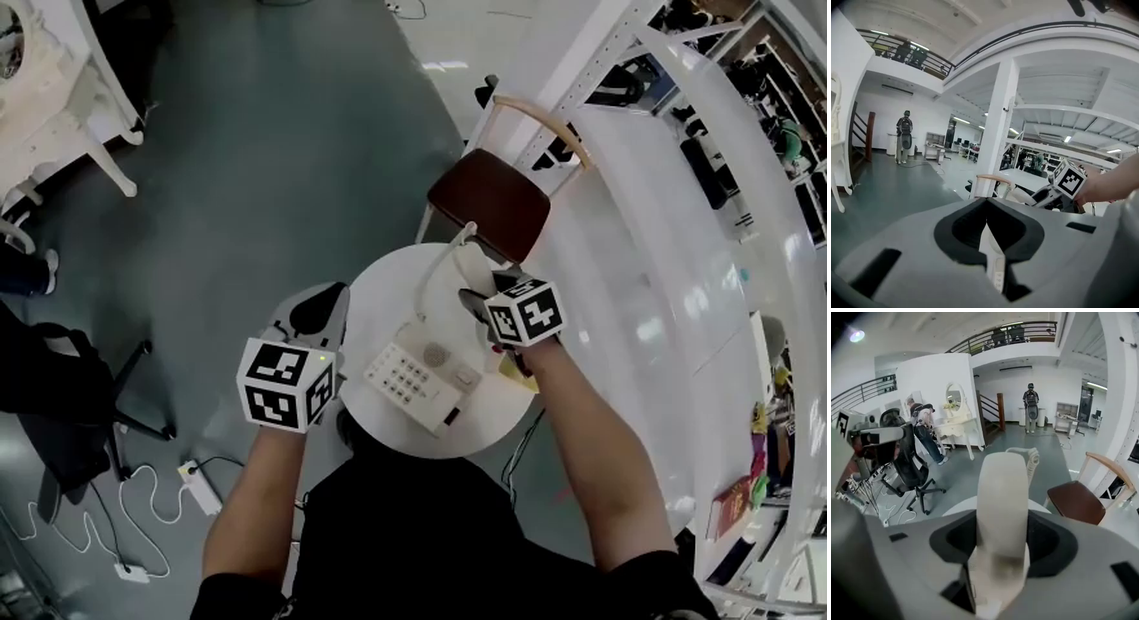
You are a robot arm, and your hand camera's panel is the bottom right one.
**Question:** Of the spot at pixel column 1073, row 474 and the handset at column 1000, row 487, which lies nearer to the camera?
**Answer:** That's the handset at column 1000, row 487.

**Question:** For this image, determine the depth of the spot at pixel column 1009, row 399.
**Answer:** 327 cm or so.

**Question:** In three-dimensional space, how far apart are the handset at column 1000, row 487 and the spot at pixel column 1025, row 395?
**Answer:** They're about 298 cm apart.

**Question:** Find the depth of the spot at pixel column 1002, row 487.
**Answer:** Close to 8 cm.

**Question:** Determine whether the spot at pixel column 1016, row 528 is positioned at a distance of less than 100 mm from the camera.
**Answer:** Yes

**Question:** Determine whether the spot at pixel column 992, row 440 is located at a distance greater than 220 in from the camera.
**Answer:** No

